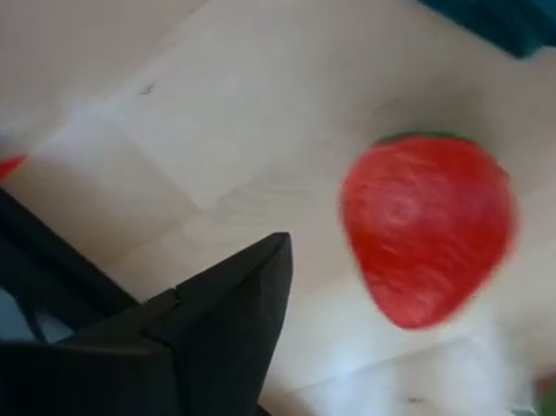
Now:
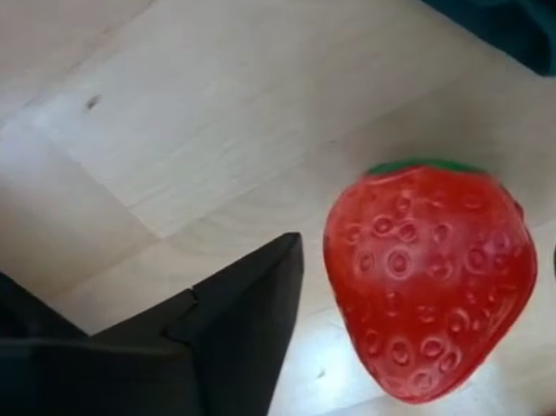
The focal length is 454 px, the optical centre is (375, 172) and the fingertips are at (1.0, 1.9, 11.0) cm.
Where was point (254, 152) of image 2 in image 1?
[279, 131]
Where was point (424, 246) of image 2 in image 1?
[421, 201]
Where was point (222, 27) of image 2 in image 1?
[255, 27]
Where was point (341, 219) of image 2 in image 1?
[354, 180]
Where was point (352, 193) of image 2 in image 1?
[363, 158]
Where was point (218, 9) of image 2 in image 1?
[253, 12]
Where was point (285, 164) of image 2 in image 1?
[305, 140]
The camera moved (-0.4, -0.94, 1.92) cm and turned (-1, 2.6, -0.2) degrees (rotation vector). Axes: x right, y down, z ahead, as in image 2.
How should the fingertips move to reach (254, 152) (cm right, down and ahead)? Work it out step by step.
Same point in image 1: (279, 131)
Lens distortion: small
Corrected for the turn = (279, 131) rotated by (1, -2.6, 0.2) degrees = (257, 122)
Shift in y = 122 − 152 = -30 px
Pixels from centre = 122 − 172 = -50 px
Depth = (focal length × move down − pixels from centre × move ahead) / shift = (454 × (-0.94) − (-50) × 1.92) / (-30) = (-426.76 − (-96)) / (-30) = -330.76 / (-30) = 11.0 cm
Right of the camera = (x − centre x) × depth / focal length = (254 − 375) × 11.0 / 454 = -2.9 cm
Down from the camera = (y − centre y) × depth / focal length = (152 − 172) × 11.0 / 454 = -0.5 cm
From the fingertips = (right, down, depth) − fingertips = (-2.9, -0.5, 11.0) − (1.0, 1.9, 11.0) = (-3.9, -2.4, 0.0) cm
If I closed now, would that point be between the fingertips? no
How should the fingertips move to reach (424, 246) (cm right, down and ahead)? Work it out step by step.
Same point in image 1: (421, 201)
Lens distortion: small
Corrected for the turn = (421, 201) rotated by (1, -2.6, 0.2) degrees = (400, 193)
Shift in y = 193 − 246 = -53 px
Pixels from centre = 193 − 172 = 21 px
Depth = (focal length × move down − pixels from centre × move ahead) / shift = (454 × (-0.94) − 21 × 1.92) / (-53) = (-426.76 − 40.32) / (-53) = -467.08 / (-53) = 8.8 cm
Right of the camera = (x − centre x) × depth / focal length = (424 − 375) × 8.8 / 454 = 0.9 cm
Down from the camera = (y − centre y) × depth / focal length = (246 − 172) × 8.8 / 454 = 1.4 cm
From the fingertips = (right, down, depth) − fingertips = (0.9, 1.4, 8.8) − (1.0, 1.9, 11.0) = (-0.1, -0.5, -2.2) cm
If I closed now, would that point be between the fingertips? maybe
